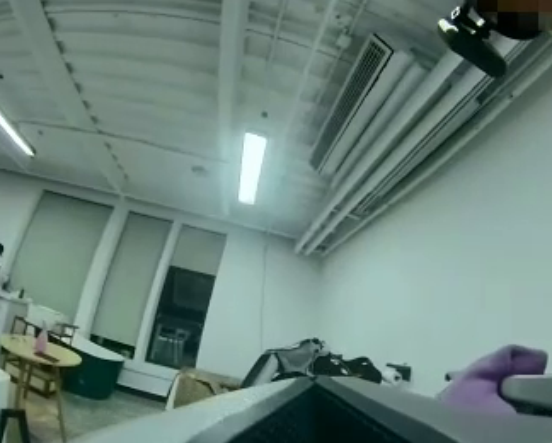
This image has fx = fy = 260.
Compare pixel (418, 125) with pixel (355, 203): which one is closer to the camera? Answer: pixel (418, 125)
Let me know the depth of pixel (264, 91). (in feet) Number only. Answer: 6.5
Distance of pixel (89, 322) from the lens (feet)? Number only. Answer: 10.3
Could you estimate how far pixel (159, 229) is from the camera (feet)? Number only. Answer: 12.9
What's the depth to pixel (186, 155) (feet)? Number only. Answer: 9.3
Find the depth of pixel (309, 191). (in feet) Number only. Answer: 10.2
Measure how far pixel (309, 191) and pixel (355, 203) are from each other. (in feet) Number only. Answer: 2.5
